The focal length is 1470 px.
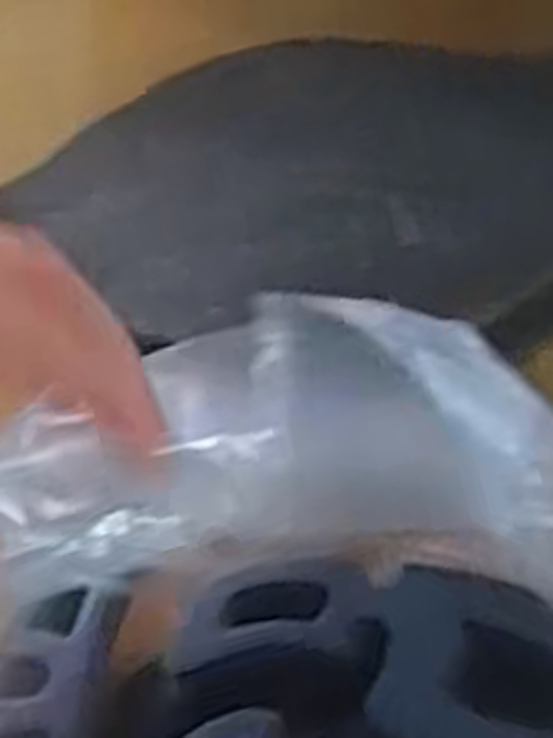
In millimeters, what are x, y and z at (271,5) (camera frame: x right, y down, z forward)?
(-2, -139, 568)

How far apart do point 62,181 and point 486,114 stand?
0.461 ft

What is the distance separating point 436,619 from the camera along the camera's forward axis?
0.447 m

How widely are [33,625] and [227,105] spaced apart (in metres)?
0.177

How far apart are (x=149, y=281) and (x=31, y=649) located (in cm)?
12.1

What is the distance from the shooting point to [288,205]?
0.474 metres

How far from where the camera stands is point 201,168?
1.566 feet

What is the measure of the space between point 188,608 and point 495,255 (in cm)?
14.9

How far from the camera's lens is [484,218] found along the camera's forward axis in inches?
18.78

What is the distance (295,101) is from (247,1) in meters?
0.104

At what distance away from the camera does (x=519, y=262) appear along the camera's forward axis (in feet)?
1.557

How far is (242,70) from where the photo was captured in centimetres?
48.5

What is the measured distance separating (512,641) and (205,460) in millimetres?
133

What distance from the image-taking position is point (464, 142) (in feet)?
1.587

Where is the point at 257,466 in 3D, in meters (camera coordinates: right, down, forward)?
(-0.005, 0.024, 0.360)

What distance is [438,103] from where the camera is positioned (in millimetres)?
486

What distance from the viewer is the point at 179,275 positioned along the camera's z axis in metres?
0.470

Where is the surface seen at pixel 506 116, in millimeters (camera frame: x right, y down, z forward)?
(76, -83, 488)
